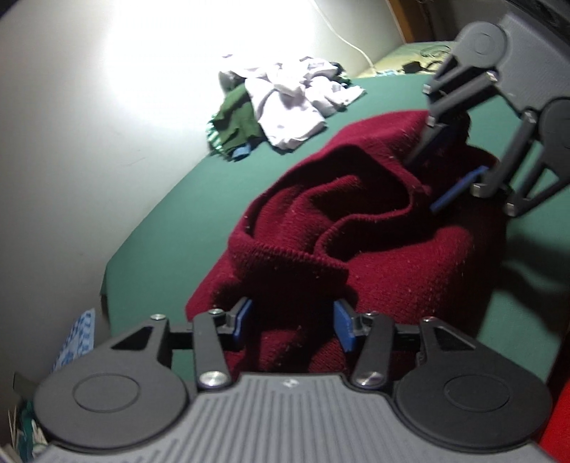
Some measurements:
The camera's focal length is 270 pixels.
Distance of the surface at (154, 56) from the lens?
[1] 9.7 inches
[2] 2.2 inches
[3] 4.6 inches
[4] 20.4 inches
4
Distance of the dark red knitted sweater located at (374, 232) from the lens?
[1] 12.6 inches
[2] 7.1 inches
2
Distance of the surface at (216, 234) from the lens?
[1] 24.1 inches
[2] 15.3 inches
2
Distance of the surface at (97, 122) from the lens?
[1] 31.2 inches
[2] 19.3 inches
2
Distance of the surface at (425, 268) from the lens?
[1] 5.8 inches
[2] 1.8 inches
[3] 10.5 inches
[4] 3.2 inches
1
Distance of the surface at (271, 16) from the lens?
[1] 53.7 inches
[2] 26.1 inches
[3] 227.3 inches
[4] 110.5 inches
2
